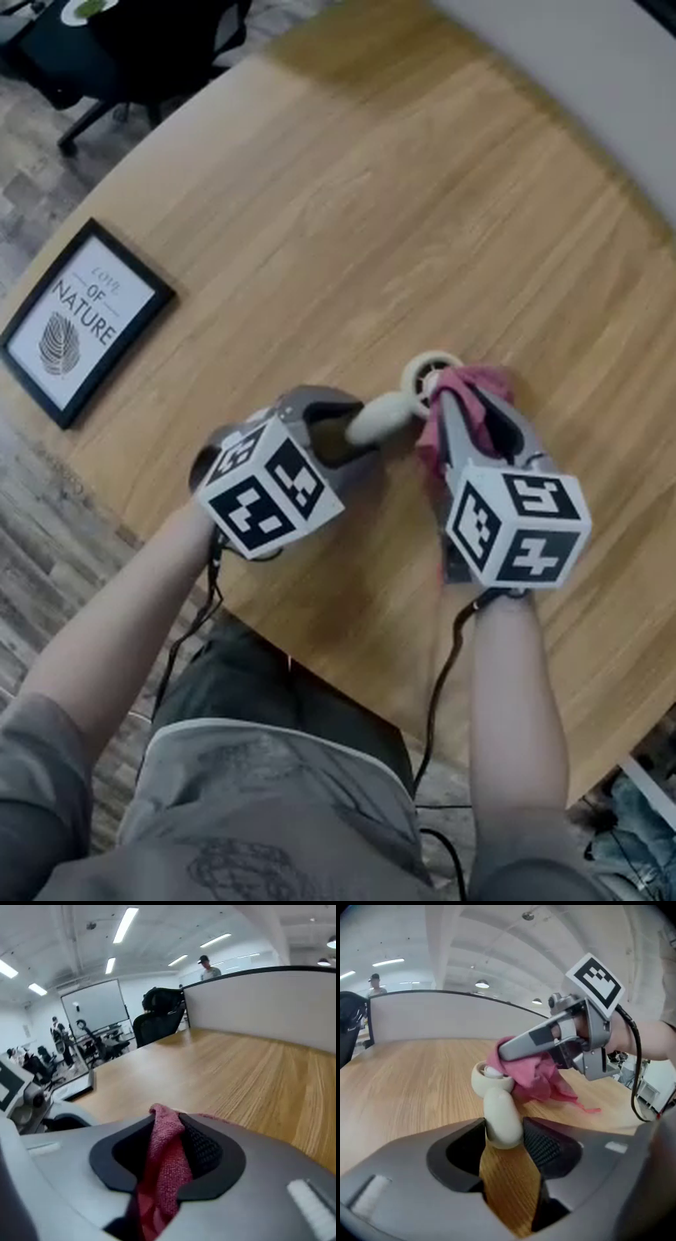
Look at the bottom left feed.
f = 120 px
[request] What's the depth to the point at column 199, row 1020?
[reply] 599 mm
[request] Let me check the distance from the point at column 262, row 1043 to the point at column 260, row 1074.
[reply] 182 mm
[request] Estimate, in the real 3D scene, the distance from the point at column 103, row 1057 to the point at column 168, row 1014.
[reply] 1680 mm
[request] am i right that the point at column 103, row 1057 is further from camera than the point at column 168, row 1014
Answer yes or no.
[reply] Yes
